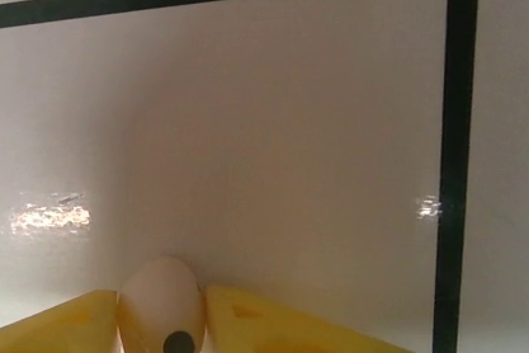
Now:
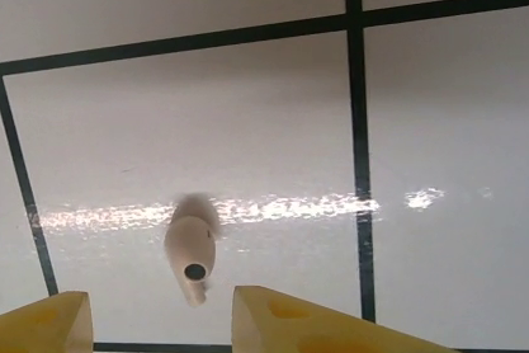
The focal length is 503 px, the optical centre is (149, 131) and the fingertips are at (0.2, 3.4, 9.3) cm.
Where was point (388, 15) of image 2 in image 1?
out of view
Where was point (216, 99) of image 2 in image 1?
[214, 87]
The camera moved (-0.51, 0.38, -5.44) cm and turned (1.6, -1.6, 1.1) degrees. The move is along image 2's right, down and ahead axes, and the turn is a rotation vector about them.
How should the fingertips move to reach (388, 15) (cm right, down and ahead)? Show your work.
Match in image 1: out of view, so can't triangulate
Depth ≈ 12.0 cm
Right of the camera = (x - centre x) × depth / focal length = (388 - 149) × 12.0 / 503 = 5.7 cm
Down from the camera = (y - centre y) × depth / focal length = (15 - 131) × 12.0 / 503 = -2.8 cm
Offset = (right, down, depth) - fingertips = (5.7, -2.8, 12.0) - (0.2, 3.4, 9.3) = (5.5, -6.2, 2.7) cm
Between the fingers? no
